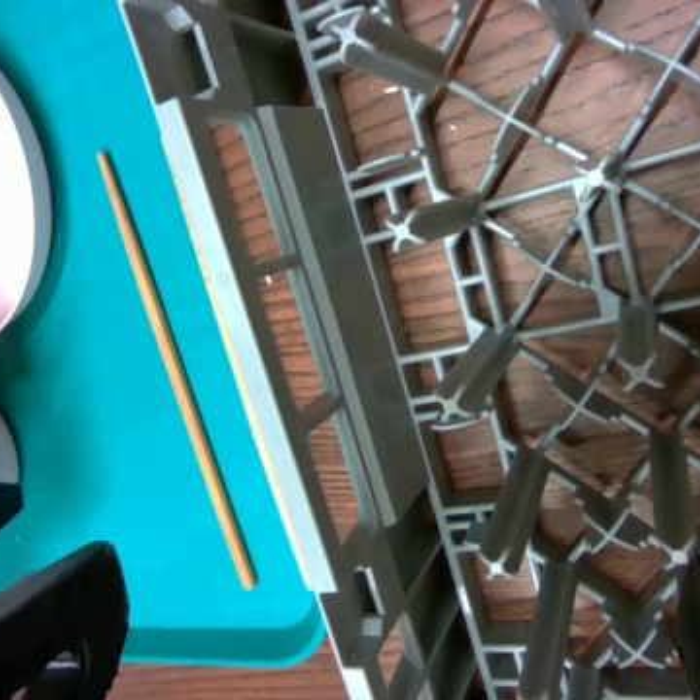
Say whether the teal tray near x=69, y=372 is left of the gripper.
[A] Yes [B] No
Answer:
A
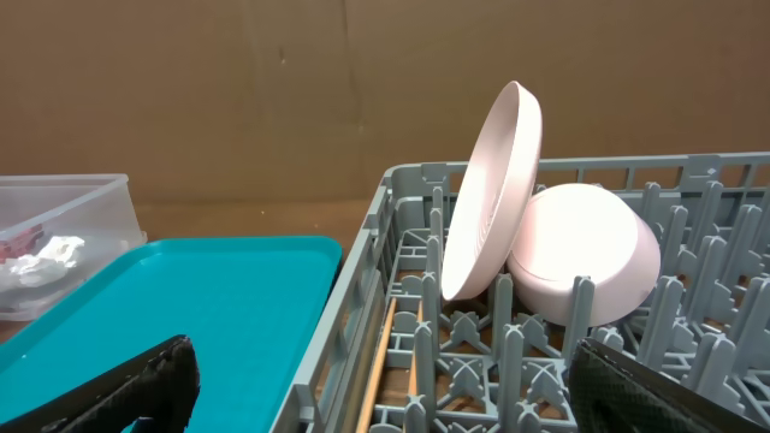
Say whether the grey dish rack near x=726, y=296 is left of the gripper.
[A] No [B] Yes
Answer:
A
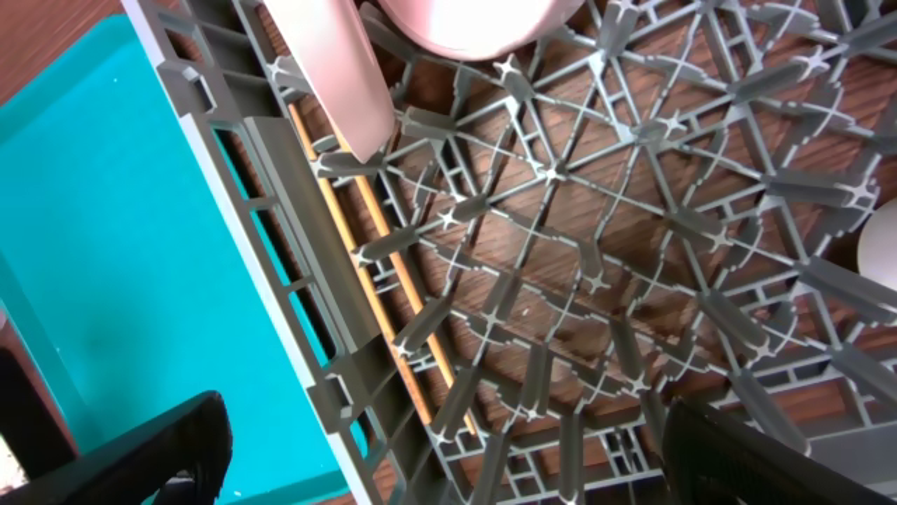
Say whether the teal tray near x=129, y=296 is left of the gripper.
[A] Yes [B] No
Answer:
A
